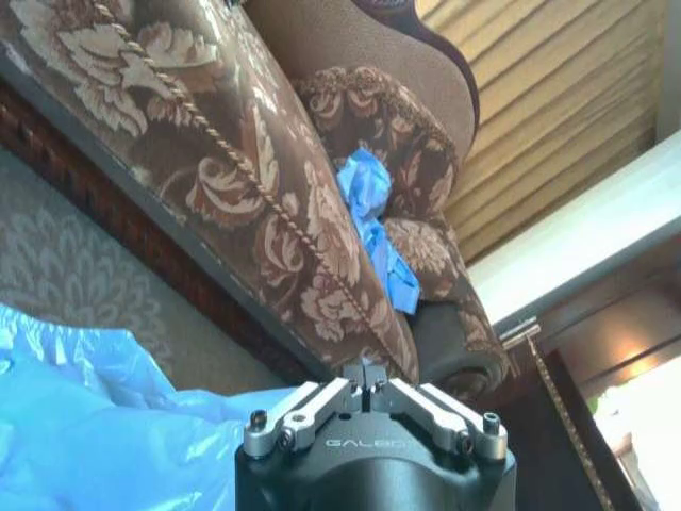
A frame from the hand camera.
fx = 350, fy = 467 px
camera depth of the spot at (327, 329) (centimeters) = 93
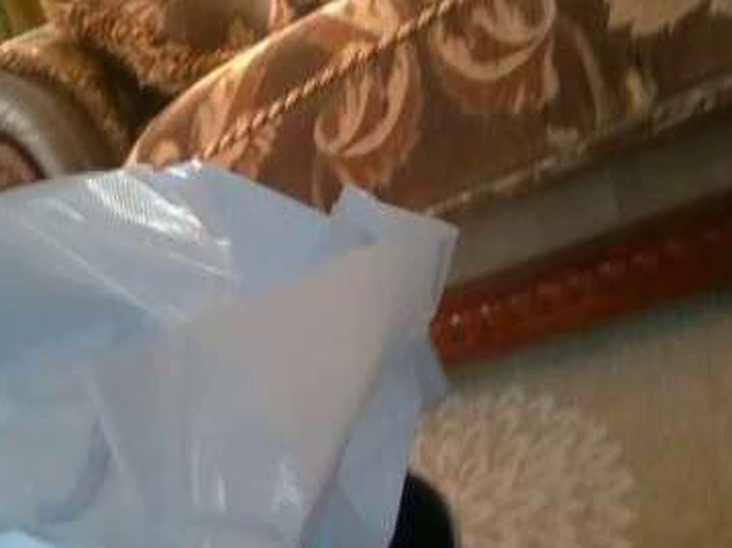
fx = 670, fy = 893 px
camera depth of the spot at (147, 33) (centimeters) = 95
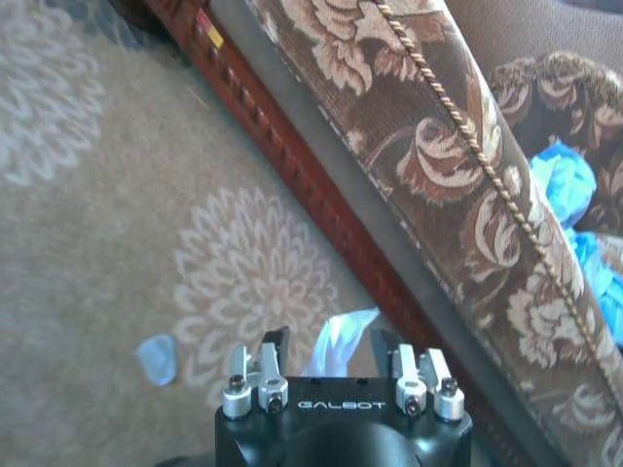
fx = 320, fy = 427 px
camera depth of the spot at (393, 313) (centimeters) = 79
